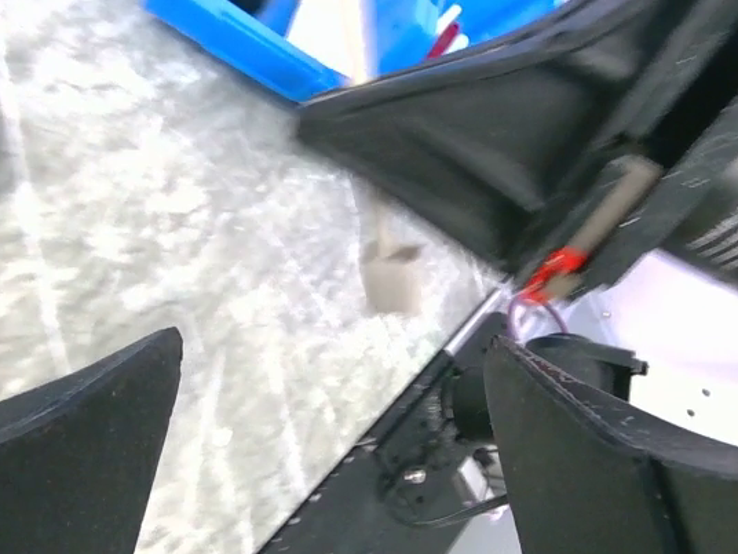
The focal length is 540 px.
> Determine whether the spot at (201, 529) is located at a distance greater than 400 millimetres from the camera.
no
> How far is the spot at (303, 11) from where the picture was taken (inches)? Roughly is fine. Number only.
15
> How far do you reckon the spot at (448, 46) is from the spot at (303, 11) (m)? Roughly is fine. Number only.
0.21
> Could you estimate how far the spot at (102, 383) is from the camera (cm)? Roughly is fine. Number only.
10
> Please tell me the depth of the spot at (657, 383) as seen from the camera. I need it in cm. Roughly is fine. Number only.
35
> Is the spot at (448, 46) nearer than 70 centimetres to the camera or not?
yes
